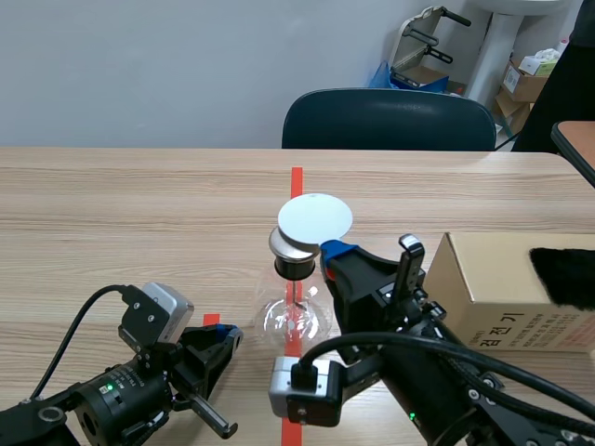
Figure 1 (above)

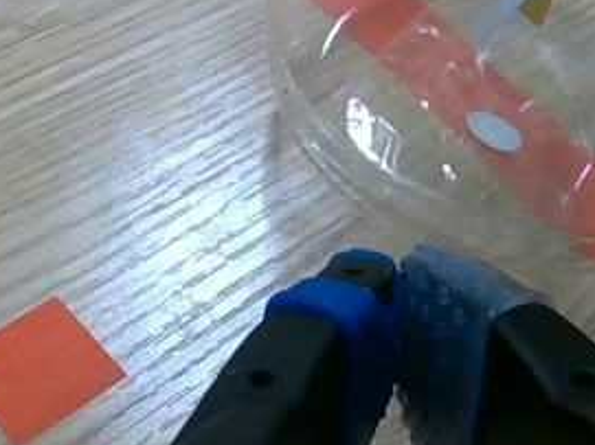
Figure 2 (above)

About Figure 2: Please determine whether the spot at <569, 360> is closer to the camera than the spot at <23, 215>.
yes
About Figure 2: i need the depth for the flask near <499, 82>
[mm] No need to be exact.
177 mm
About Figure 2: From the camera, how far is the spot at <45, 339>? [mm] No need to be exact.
138 mm
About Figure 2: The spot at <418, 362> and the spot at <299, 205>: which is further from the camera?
the spot at <299, 205>
